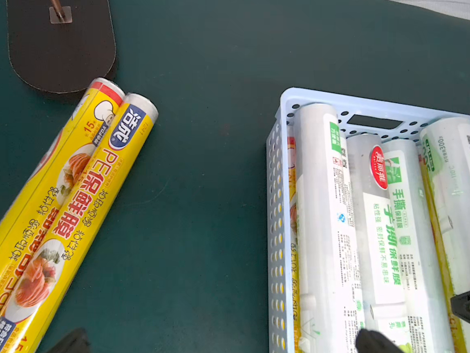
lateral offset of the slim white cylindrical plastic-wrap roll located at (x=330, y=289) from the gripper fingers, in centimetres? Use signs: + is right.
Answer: +9
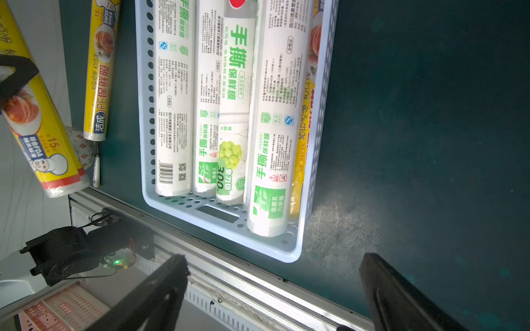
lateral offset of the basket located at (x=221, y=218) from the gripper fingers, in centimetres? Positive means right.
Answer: -6
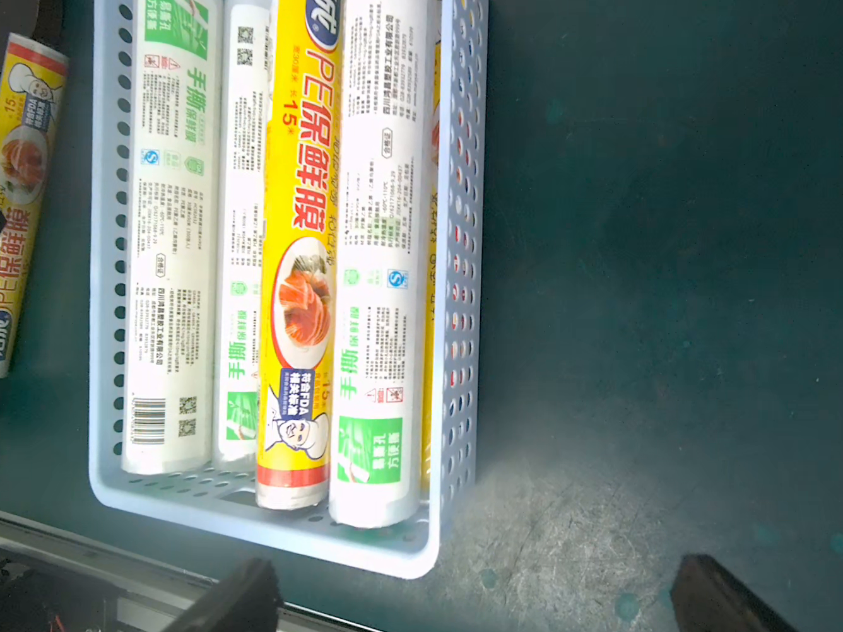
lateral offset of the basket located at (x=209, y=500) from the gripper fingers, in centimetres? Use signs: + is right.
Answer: -16
